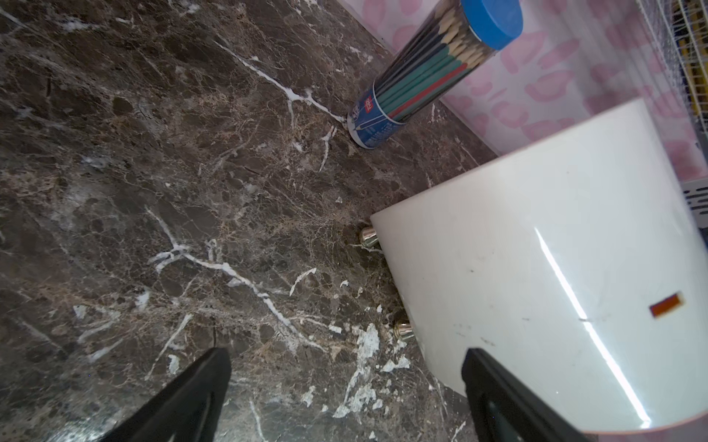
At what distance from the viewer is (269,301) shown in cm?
27.0

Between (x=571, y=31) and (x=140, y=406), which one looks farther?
(x=571, y=31)

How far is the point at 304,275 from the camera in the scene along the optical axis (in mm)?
292

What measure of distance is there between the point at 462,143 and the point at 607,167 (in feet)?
1.209

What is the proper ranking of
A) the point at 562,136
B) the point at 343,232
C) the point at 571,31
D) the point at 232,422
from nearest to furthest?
the point at 562,136 < the point at 232,422 < the point at 343,232 < the point at 571,31

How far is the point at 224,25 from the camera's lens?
0.999 feet

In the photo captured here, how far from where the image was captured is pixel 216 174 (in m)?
0.268

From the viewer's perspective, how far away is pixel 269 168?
0.297 meters

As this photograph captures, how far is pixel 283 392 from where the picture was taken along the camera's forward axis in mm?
259

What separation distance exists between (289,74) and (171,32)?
0.131 m

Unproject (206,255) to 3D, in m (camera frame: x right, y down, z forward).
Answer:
(-0.141, 0.033, 0.250)

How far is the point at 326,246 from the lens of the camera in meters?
0.312

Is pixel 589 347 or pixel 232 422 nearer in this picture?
pixel 589 347

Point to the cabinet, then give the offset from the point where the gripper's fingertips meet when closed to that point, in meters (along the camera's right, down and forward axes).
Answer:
(536,249), offset (0.121, -0.033, 0.062)

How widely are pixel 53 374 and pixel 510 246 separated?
34.6cm

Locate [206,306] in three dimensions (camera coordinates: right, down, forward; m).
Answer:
(-0.136, 0.078, 0.242)

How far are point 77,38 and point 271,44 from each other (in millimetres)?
191

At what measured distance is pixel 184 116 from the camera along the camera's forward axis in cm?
26.4
